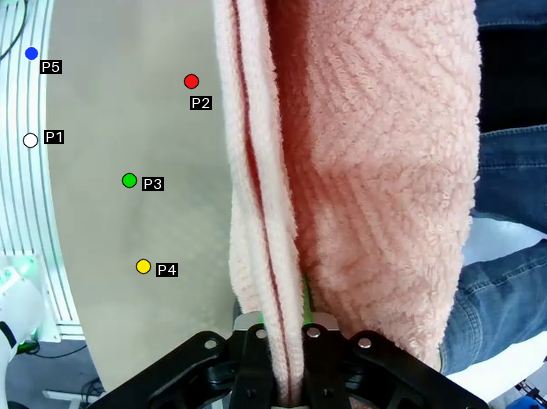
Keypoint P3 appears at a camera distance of 47.7 cm.
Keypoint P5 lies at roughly 48.9 cm from the camera.
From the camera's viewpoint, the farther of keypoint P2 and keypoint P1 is keypoint P1.
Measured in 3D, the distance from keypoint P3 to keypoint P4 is 15.1 cm.
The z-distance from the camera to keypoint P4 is 51.4 cm.
